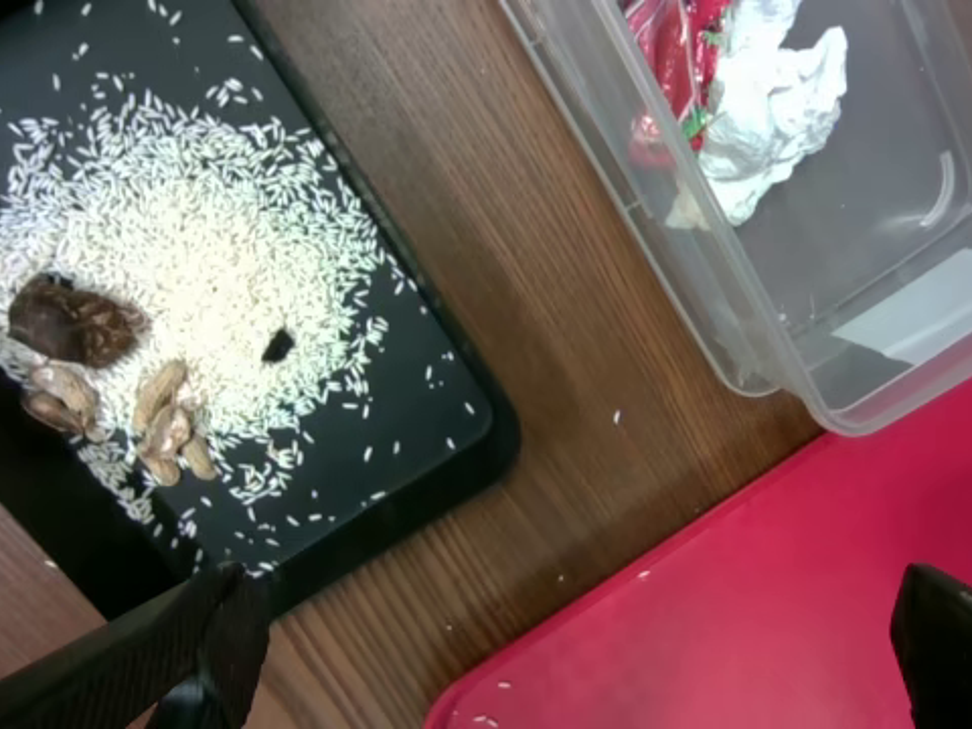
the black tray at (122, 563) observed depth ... 29.4 cm.
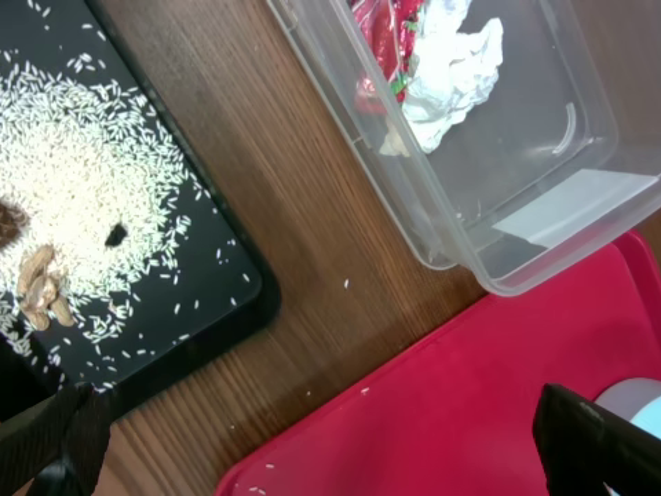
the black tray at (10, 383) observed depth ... 29.4 cm.
